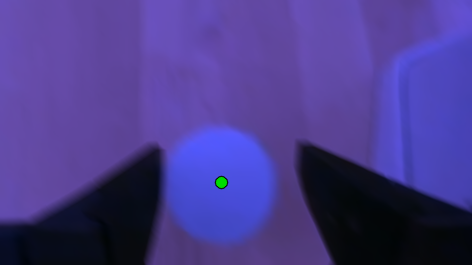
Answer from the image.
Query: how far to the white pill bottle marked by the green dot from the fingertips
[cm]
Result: 2.0 cm.
